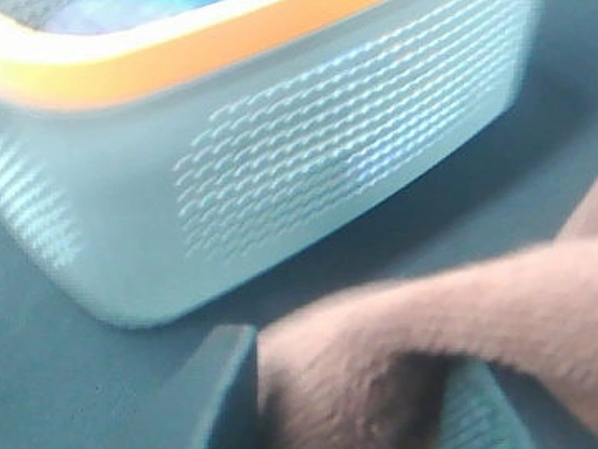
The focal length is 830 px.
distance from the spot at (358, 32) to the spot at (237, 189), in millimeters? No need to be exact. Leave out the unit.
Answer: 94
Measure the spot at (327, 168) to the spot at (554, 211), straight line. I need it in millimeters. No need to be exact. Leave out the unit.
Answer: 138
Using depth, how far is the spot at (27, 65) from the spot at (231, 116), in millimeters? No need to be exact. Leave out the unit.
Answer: 90
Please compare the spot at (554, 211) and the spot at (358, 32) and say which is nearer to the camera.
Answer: spot at (358, 32)
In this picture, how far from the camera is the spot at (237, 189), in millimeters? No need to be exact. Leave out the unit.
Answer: 398
